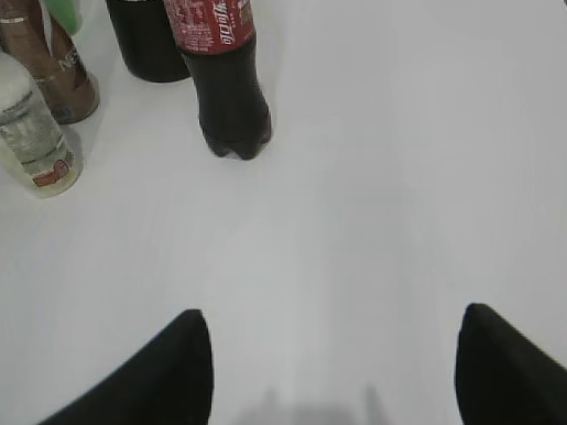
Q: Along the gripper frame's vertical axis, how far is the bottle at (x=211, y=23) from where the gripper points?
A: Up by 53mm
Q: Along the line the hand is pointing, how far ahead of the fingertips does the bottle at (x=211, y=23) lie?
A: 298mm
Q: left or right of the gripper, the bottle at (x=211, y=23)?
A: Left
